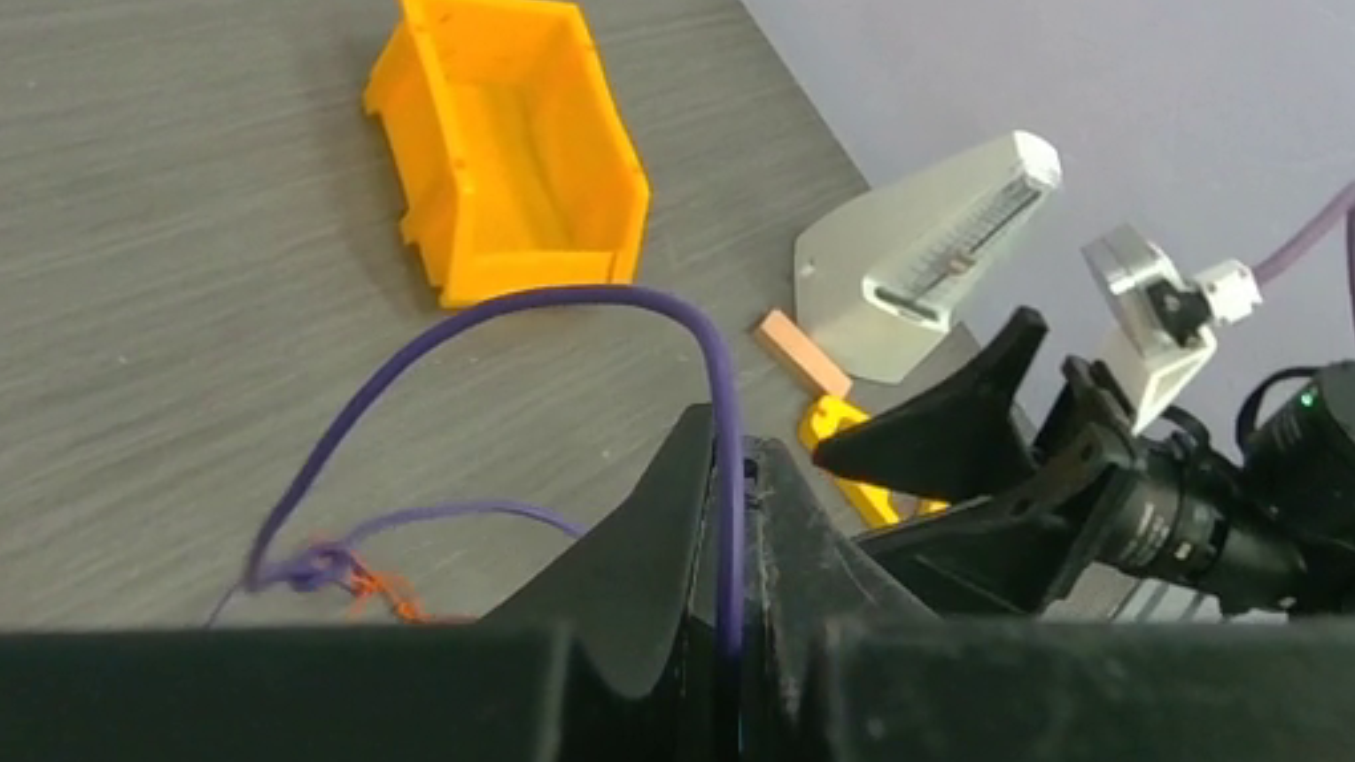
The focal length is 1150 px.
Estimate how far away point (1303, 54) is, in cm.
76.7
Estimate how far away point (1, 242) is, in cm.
51.5
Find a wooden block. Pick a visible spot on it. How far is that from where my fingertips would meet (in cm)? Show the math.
Where the fingertips would meet: at (730, 440), depth ≈ 14.9 cm
Wooden block: at (782, 335), depth ≈ 77.2 cm
Ahead = object depth - fingertip depth = 77.2 - 14.9 = 62.3 cm
Right of the fingertips ≈ 2.2 cm
Down from the fingertips ≈ 0.7 cm
Distance = sqrt(ahead^2 + right^2 + down^2) = sqrt(62.3^2 + 2.2^2 + 0.7^2) = 62.3 cm
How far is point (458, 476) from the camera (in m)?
0.593
